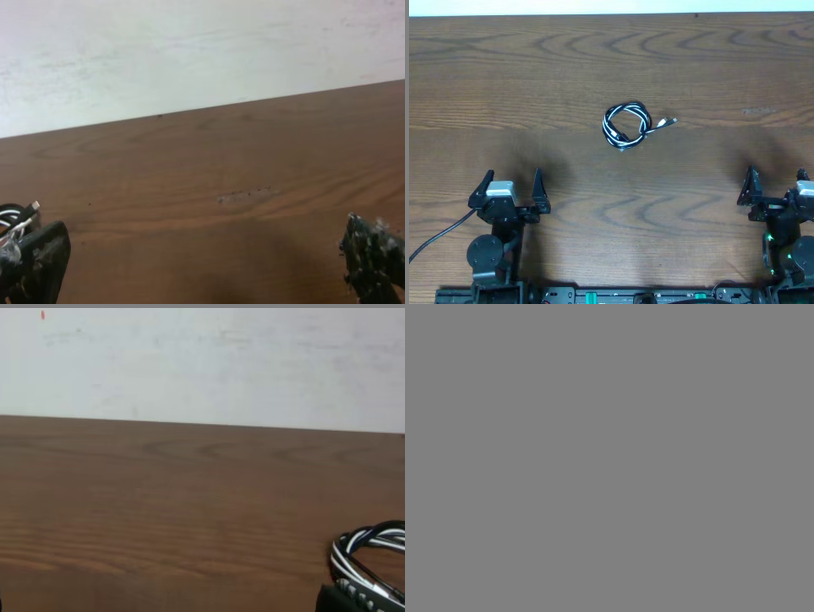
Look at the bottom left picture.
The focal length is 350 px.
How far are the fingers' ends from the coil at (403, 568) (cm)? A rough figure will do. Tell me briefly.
About 34 centimeters straight-line.
